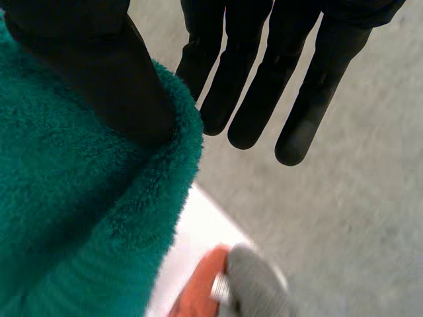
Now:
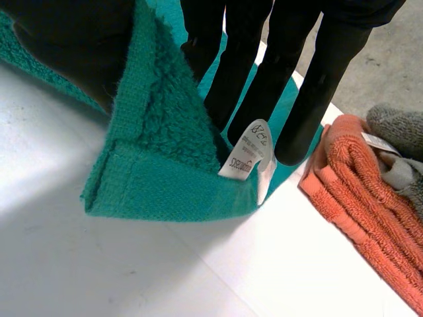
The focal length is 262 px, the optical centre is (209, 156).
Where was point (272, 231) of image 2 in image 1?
out of view
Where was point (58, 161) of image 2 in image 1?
out of view
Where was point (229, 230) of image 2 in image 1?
out of view
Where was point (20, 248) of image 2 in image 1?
out of view
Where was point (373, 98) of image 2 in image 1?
[257, 216]
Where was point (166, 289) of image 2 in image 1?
out of view
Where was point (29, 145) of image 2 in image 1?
out of view
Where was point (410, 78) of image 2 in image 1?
[280, 204]
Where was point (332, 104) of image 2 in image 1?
[227, 218]
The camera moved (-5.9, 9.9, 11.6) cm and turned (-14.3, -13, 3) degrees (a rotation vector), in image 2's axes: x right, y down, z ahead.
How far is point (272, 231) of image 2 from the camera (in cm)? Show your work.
In image 1: out of view, so can't triangulate
Depth by eye ≈ 18.6 cm
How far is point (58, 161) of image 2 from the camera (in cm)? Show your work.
In image 1: out of view, so can't triangulate
Depth by eye ≈ 13.1 cm
